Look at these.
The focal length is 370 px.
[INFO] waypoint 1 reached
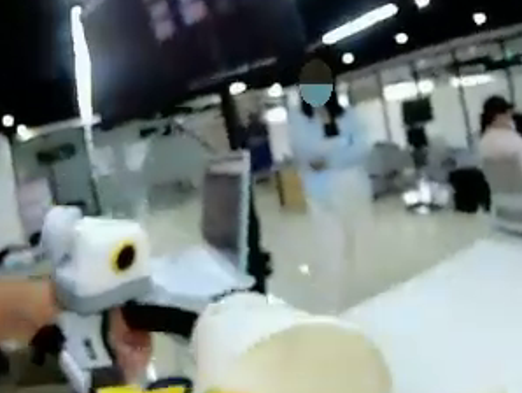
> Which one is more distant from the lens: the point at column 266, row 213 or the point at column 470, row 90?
The point at column 266, row 213
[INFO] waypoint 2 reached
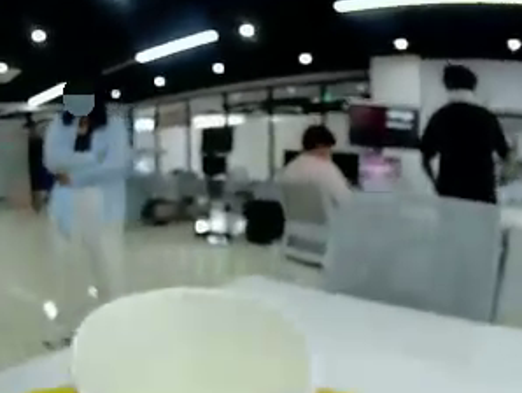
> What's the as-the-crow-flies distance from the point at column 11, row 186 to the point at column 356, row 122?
17.2 feet
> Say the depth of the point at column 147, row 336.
0.3 feet
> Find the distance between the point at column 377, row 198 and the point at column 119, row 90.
18.1 feet
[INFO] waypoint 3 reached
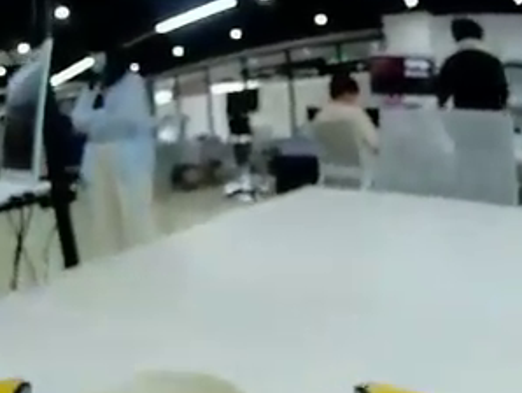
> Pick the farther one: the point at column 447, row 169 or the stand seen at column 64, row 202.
The point at column 447, row 169
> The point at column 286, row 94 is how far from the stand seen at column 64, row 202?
17.2 feet
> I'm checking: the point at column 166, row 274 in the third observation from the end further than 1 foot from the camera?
Yes
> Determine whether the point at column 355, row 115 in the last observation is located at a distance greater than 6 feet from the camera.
Yes
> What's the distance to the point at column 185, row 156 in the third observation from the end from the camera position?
20.9 feet
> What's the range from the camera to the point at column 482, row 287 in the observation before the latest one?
2.4 feet
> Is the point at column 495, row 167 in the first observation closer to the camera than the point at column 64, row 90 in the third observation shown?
Yes
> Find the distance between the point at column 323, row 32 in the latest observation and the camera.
17.3 feet
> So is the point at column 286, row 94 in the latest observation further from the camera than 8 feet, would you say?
Yes
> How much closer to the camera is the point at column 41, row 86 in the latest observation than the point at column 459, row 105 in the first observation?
14.8 feet
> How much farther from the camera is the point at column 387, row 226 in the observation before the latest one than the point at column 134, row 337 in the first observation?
1.9 feet
